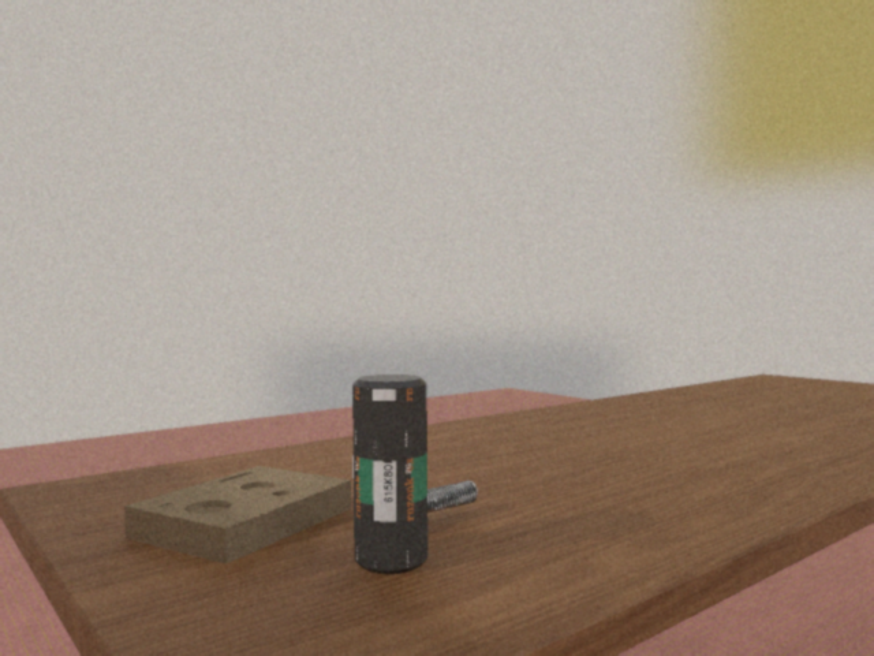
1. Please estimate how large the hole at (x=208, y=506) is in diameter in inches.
1.4 in
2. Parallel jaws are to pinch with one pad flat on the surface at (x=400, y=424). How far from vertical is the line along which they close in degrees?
90°
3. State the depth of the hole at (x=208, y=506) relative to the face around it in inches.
0.2 in
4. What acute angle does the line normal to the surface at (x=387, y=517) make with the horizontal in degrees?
0°
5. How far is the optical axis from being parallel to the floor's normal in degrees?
87°
